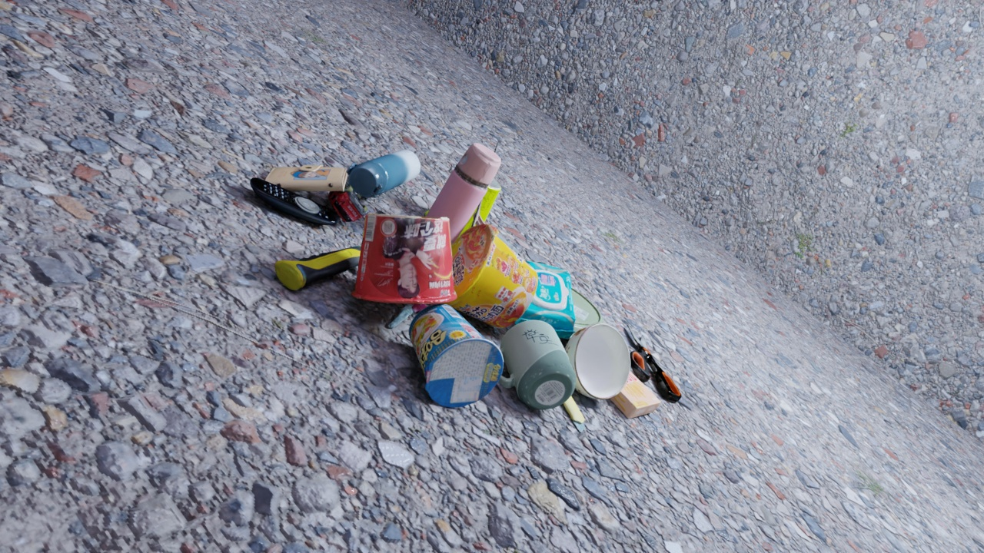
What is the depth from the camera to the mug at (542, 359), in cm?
96.1
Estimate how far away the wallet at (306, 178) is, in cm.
107.8
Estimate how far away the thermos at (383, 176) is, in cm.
129.3
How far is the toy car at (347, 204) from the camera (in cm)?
110.8
